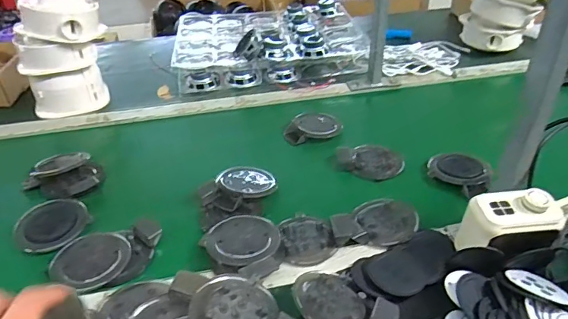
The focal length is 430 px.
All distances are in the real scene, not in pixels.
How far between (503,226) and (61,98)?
76.8cm

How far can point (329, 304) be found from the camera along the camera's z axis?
0.432m

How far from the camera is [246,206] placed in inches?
23.19

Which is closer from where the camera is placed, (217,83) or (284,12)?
(217,83)

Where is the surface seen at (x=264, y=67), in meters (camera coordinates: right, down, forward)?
(-0.042, -0.199, 0.919)

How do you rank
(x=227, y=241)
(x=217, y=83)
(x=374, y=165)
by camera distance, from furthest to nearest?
(x=217, y=83) > (x=374, y=165) > (x=227, y=241)

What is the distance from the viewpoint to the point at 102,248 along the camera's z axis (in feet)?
1.731

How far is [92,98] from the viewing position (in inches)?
32.76

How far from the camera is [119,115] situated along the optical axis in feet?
2.647

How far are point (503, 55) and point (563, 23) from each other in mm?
640

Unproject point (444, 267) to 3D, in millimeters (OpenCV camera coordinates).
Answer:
(178, 120, 473)

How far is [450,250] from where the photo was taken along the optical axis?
51.0 cm

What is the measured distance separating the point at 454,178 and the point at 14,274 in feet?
2.194

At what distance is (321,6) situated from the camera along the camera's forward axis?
114.1 cm

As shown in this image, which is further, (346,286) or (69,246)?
(69,246)

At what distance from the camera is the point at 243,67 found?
91.7 cm

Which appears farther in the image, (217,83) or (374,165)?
(217,83)

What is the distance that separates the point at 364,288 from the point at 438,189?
0.250 m

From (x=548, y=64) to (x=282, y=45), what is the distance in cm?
59.8

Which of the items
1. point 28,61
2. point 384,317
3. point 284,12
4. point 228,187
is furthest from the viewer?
point 284,12

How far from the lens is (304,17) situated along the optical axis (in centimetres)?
110.5

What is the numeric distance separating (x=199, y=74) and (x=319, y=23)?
0.380m

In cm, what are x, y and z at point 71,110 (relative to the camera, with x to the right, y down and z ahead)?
(-41.0, -9.4, 82.1)
